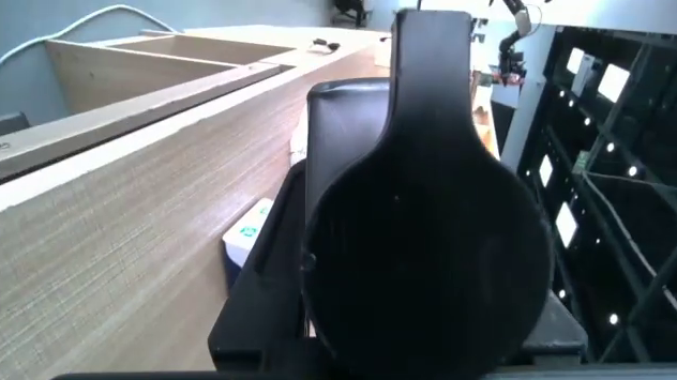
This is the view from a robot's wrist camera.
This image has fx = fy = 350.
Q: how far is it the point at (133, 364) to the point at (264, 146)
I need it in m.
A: 0.269 m
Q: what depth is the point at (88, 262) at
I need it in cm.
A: 24.8 cm
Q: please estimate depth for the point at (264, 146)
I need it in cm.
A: 45.1 cm
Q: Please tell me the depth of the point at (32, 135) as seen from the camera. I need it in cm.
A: 29.1 cm
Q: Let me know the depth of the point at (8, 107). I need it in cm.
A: 76.7 cm
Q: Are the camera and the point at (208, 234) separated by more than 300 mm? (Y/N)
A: Y
